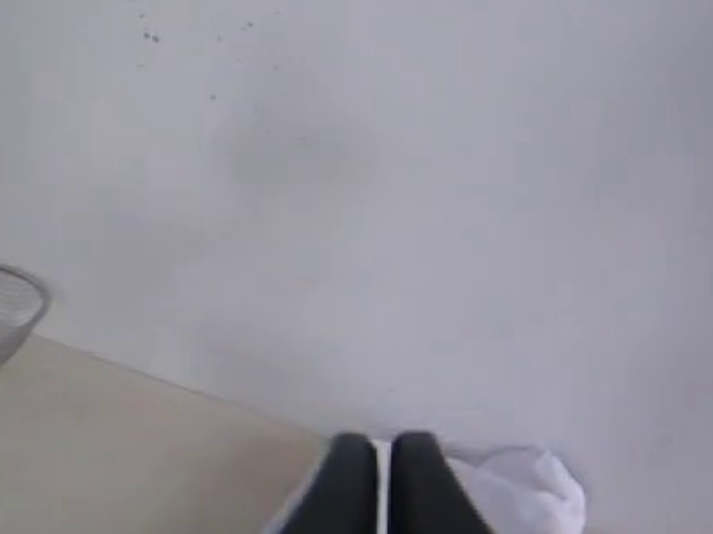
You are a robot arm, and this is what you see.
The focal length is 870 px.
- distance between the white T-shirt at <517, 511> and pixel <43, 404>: 16.6 inches
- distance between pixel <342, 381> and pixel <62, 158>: 12.5 inches
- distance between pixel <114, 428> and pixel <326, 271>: 9.2 inches
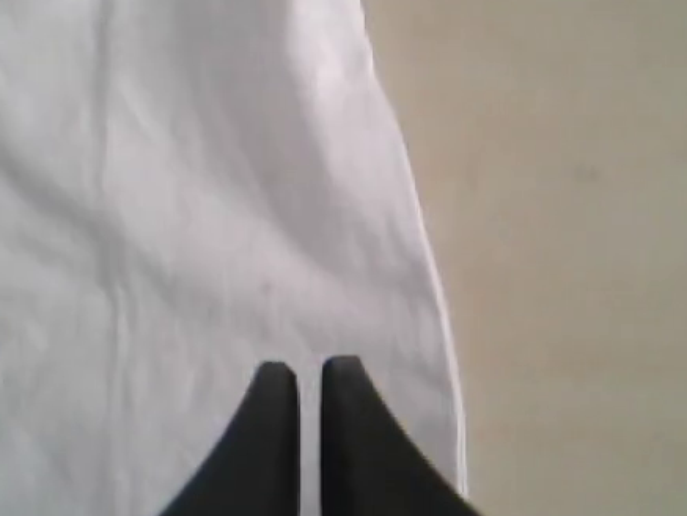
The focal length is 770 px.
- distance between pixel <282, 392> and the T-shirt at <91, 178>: 8.2 inches
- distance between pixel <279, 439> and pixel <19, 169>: 9.2 inches
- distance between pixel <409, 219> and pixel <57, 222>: 5.1 inches
